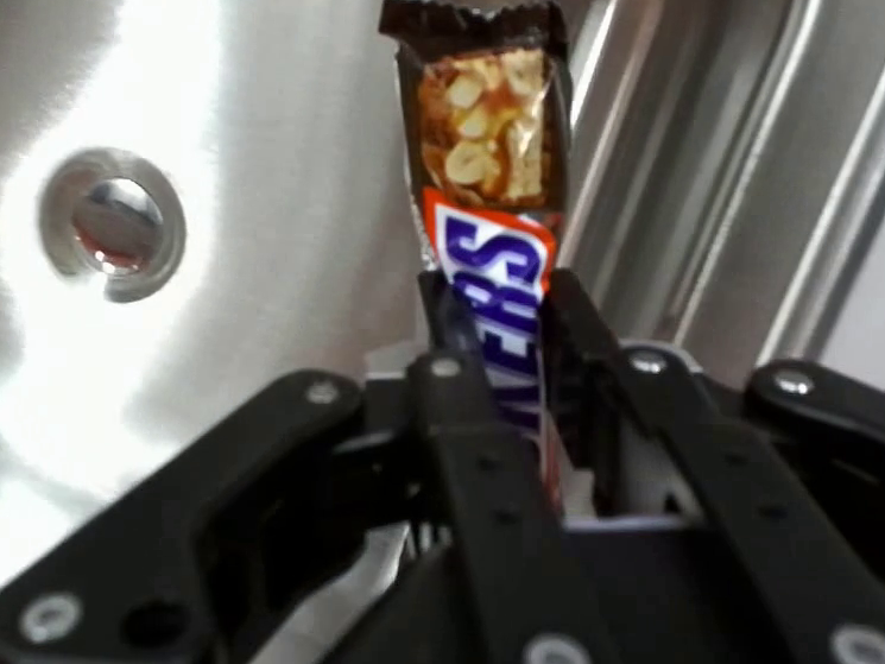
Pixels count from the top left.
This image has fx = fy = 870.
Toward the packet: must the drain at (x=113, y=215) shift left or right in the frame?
Right
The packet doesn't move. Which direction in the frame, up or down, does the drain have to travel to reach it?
Up
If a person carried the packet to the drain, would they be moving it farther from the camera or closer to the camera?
Farther
